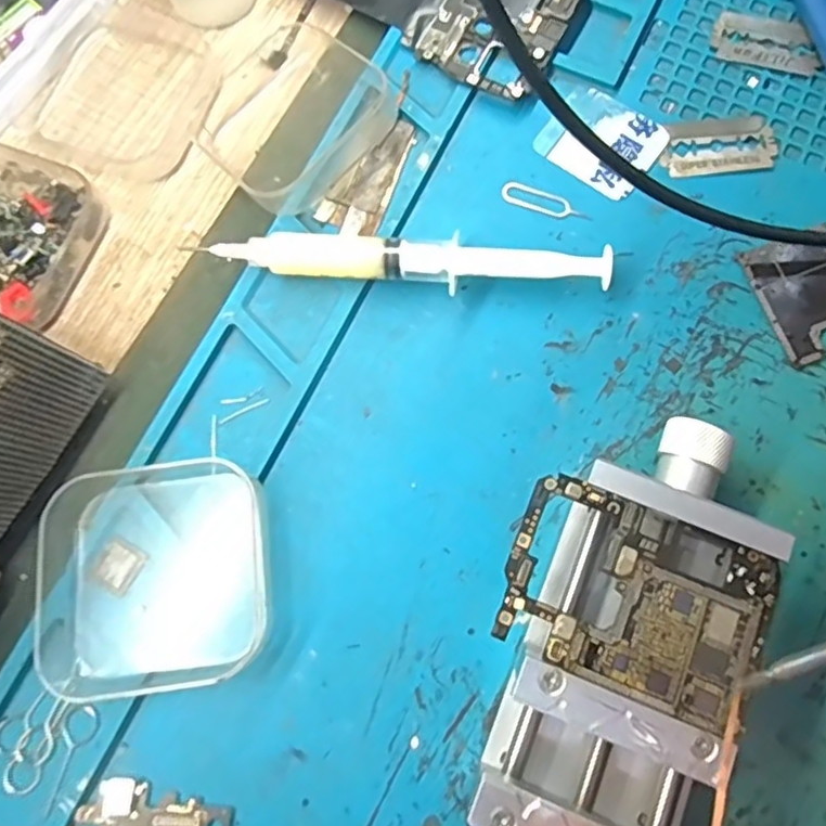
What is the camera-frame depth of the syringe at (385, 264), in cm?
22.9
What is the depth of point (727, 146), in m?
0.245
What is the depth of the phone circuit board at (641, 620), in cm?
18.1
